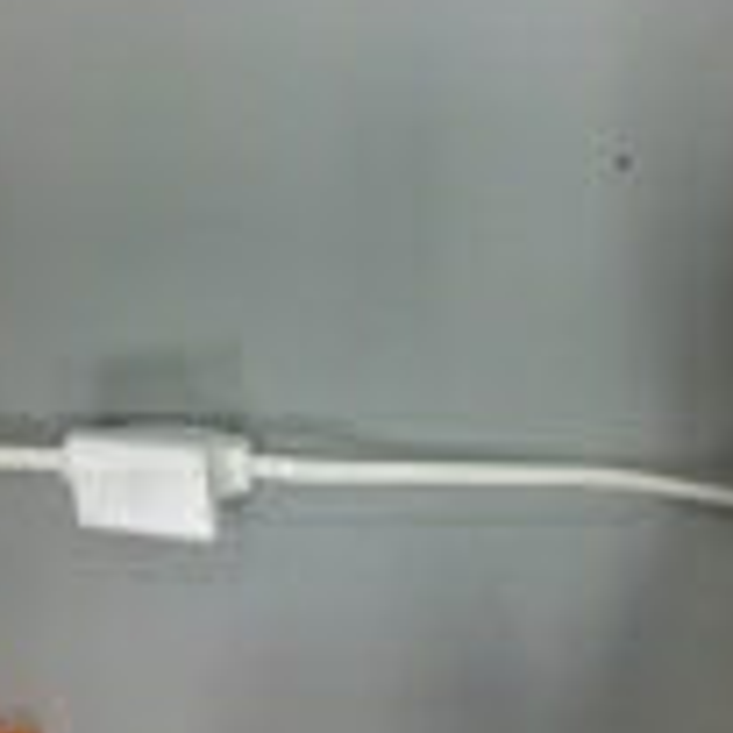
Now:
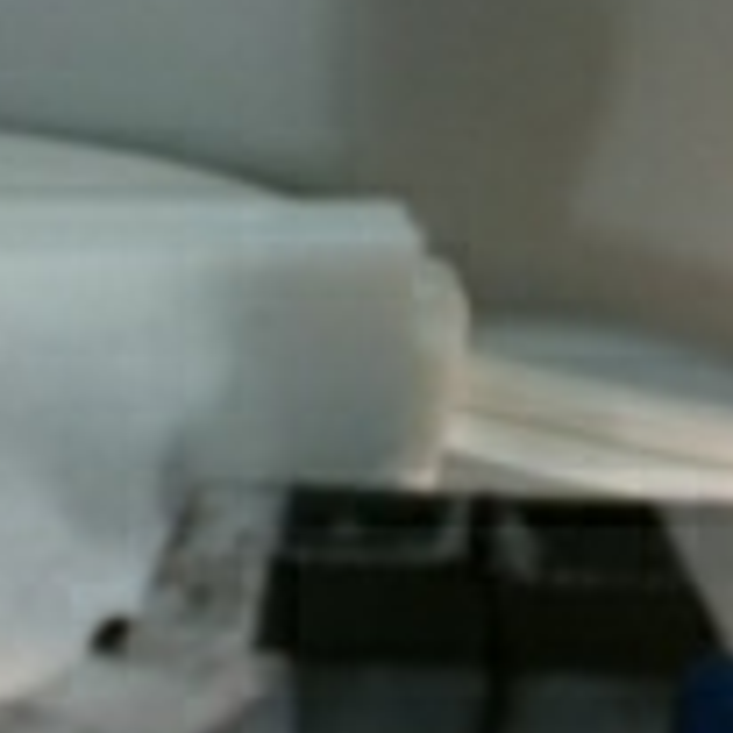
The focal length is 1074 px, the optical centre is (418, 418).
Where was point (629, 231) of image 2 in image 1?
[284, 419]
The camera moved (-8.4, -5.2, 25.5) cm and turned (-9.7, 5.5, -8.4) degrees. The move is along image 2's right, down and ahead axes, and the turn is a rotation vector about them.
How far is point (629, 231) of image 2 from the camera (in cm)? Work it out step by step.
In image 1: (284, 419)
Lens distortion: small
Corrected for the turn = (284, 419) rotated by (9.7, -5.5, 8.4) degrees = (190, 206)
Shift in x = 190 - 629 = -439 px
Pixels from centre = 190 - 418 = -228 px
Depth = (focal length * move right - pixels from centre * move ahead) / shift = (1074 * (-8.4) - (-228) * 25.5) / (-439) = (-9021.6 - (-5814)) / (-439) = -3207.6 / (-439) = 7.3 cm
